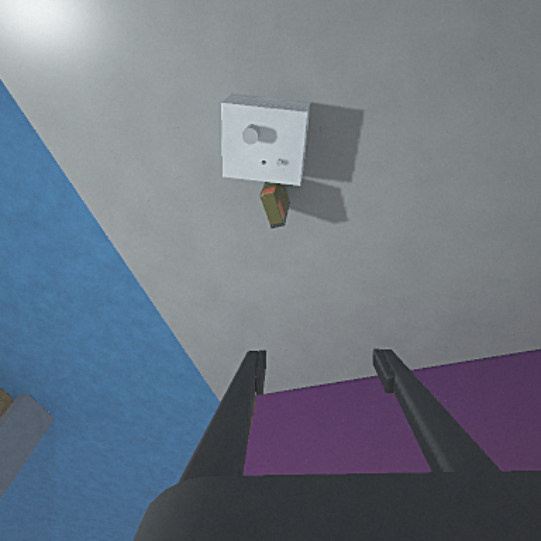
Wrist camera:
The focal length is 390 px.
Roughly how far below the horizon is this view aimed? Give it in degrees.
55
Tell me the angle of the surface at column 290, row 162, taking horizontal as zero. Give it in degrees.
0
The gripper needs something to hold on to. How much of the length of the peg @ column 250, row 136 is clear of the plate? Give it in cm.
1.5
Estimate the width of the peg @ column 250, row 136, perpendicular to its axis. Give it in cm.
1.6
